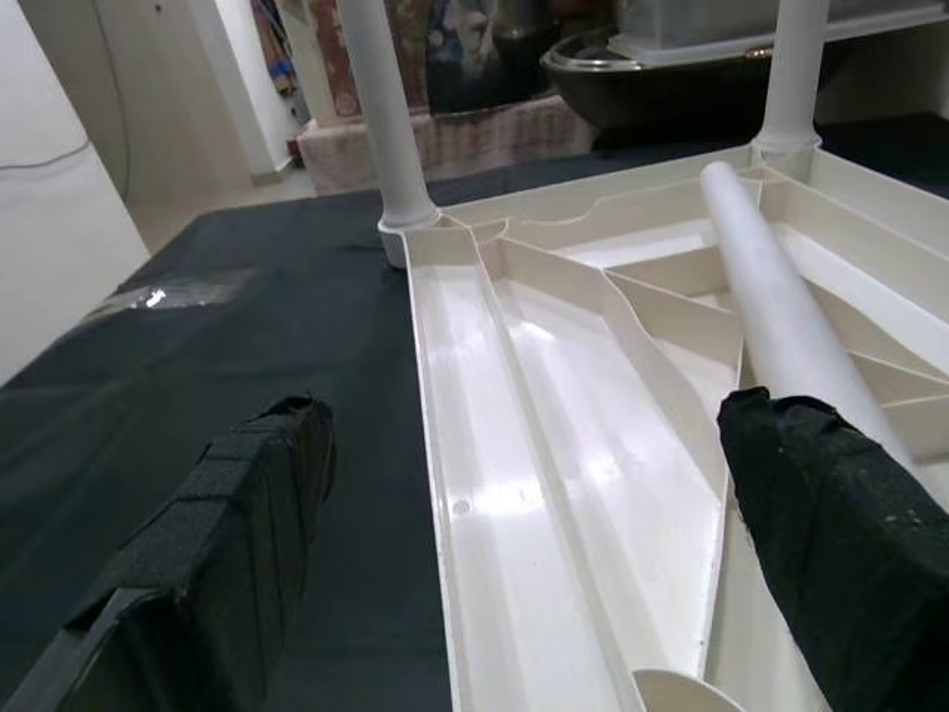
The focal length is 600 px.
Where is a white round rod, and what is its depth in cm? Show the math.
Location: (782, 349)
Edge pixels: (749, 353), (820, 309)
Size in the image = √((820 - 749)² + (353 - 309)²) = 84 px
Actual size ≈ 3.8 cm
Depth = focal length × actual size / size in the image = 600 × 3.8 / 84 = 27.1 cm
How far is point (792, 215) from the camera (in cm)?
41.6
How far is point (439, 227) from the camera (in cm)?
47.8
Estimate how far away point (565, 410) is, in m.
0.298
